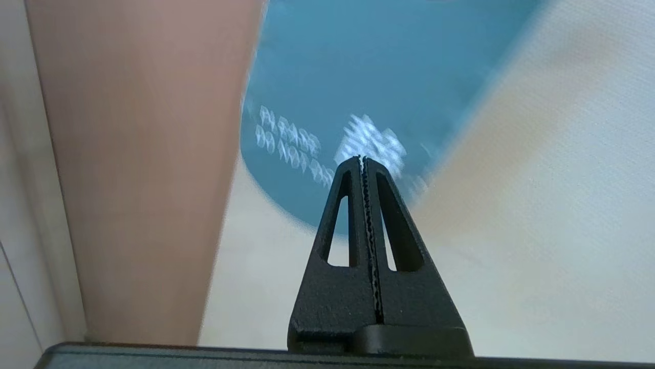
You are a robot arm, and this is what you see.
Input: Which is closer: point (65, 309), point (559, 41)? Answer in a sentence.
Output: The closer one is point (559, 41).
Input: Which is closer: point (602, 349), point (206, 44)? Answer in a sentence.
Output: The closer one is point (602, 349).
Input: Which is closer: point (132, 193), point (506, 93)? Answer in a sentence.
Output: The closer one is point (506, 93).
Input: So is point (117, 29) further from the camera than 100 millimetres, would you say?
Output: Yes.
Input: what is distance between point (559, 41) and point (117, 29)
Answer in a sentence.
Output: The distance is about 394 millimetres.
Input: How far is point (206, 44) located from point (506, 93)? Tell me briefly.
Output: About 269 millimetres apart.
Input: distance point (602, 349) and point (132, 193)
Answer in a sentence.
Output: It comes to 533 millimetres.
